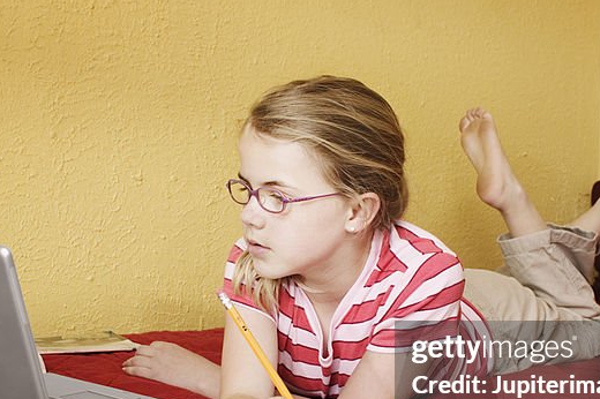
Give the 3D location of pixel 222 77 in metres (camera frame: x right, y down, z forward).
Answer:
(-0.16, -0.25, 1.67)

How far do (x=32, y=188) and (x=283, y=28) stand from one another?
0.64m

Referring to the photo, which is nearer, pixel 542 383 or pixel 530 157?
pixel 542 383

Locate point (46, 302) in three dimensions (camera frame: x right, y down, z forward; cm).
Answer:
(-47, 19, 149)

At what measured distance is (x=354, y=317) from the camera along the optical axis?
3.39ft

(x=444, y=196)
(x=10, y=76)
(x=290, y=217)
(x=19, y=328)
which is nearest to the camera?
(x=19, y=328)

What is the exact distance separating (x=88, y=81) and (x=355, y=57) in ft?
2.10

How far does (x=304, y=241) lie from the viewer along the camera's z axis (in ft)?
3.12

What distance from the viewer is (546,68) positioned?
7.19ft

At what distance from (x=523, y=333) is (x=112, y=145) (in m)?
0.82

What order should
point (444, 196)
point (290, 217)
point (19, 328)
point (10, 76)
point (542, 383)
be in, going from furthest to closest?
point (444, 196)
point (10, 76)
point (542, 383)
point (290, 217)
point (19, 328)

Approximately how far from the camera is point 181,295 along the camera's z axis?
1.65 m

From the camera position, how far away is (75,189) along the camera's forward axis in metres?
1.50

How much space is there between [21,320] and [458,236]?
5.12 feet

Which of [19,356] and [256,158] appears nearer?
[19,356]

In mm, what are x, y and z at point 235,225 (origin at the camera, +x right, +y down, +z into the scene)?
(-135, 55, 1702)

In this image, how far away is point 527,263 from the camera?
155 cm

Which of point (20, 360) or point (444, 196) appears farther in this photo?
point (444, 196)

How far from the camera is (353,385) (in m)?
0.93

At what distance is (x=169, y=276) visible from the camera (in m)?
1.63

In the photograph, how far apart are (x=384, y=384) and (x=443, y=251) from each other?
216mm

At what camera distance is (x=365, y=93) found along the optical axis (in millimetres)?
1044

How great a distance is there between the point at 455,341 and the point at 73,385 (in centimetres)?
50
